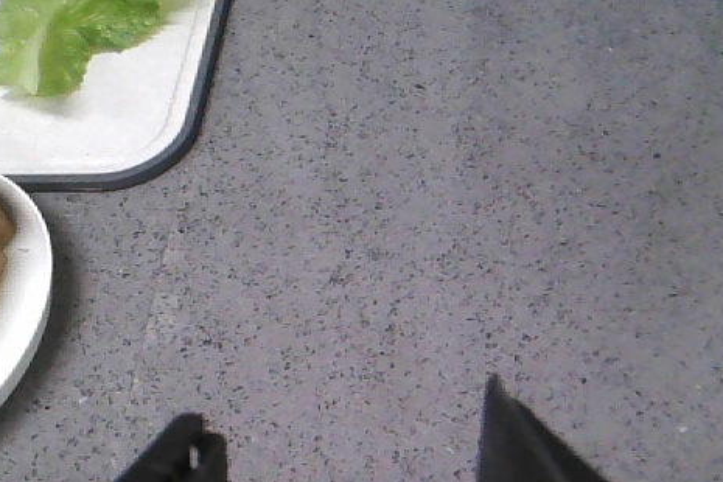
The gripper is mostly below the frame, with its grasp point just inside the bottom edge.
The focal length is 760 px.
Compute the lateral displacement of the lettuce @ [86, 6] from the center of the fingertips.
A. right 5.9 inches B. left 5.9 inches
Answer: B
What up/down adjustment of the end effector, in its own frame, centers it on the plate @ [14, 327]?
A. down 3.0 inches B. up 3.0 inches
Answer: A
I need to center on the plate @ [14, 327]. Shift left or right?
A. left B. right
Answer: A
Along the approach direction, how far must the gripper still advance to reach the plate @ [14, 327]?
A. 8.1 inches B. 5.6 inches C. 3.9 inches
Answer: A
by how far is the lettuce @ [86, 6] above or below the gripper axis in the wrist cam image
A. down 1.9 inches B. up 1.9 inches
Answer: B
